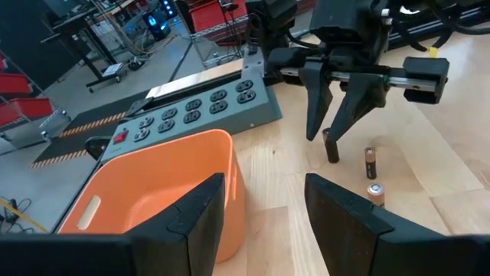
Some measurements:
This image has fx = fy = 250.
Question: Cutting the print down the middle and keeping only the right piece, would you still have most of the battery near x=331, y=154?
(1) yes (2) no
Answer: (1)

Question: Fill the blank with left or right so the sentence is correct for the camera view: 'The gripper is not to the ___ of the battery near x=331, y=154.'
(1) left (2) right
Answer: (2)

